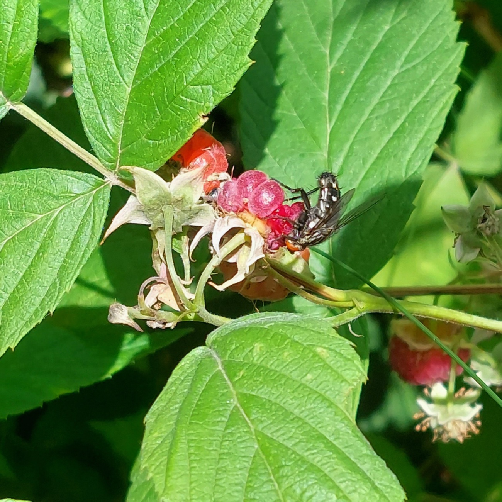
Work out how far the black fly seen at <323, 214> is from the camera's viewpoint. Report lengths in centimetres. Roughly is fine.
Answer: ~13 centimeters
